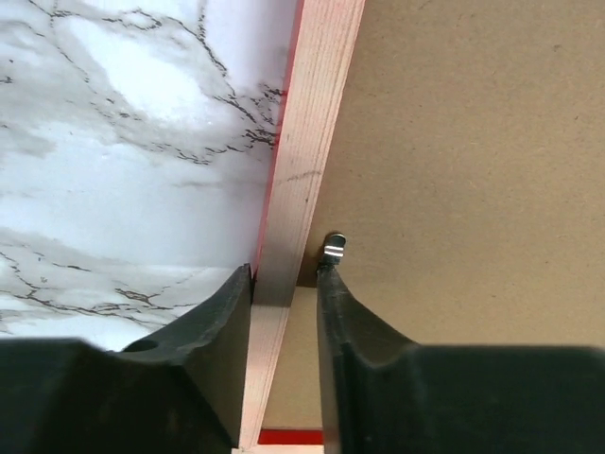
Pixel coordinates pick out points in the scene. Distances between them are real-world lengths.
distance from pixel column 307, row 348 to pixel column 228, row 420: 102 mm
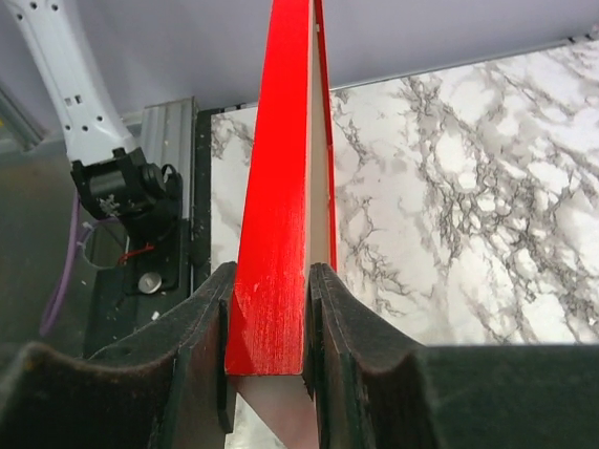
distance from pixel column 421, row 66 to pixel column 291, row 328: 753 mm
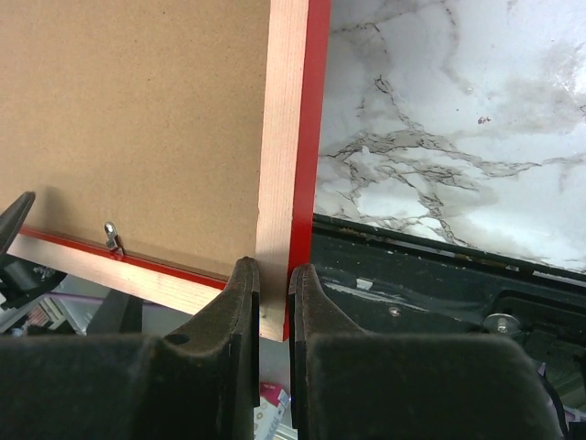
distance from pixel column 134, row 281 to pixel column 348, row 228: 207 mm
